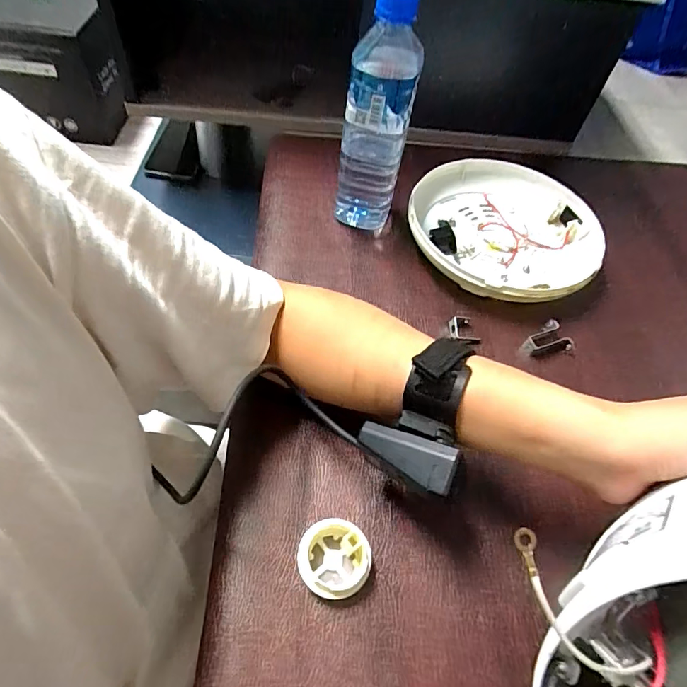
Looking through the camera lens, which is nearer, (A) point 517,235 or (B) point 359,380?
(B) point 359,380

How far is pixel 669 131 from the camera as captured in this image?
2.512 ft

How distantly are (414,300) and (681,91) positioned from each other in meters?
0.753

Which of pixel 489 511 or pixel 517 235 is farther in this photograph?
pixel 517 235

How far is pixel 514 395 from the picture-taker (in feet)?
0.901

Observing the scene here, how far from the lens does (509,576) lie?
0.319 meters

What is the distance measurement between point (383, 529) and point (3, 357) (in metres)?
0.261

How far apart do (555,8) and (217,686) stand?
597 mm

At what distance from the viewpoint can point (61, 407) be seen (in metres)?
0.190

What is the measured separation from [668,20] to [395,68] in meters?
0.727

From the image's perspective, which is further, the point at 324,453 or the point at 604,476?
the point at 324,453

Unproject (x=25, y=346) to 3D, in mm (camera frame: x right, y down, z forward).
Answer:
(-126, 1, 176)

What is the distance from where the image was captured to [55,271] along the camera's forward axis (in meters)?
0.188

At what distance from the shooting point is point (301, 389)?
1.086 ft

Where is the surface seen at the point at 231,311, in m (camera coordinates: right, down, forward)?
(-0.070, -0.020, 0.278)

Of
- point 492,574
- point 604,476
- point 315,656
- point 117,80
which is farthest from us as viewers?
point 117,80

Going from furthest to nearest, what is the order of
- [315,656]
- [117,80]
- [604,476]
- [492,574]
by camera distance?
[117,80]
[492,574]
[315,656]
[604,476]

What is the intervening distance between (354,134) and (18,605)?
1.374 feet

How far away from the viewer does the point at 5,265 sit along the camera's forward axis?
0.170 meters

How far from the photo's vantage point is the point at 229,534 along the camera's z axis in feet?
1.039

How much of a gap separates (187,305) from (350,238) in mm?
293

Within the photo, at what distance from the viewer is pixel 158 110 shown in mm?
569

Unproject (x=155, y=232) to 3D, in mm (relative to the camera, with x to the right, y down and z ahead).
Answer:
(-97, -57, 231)
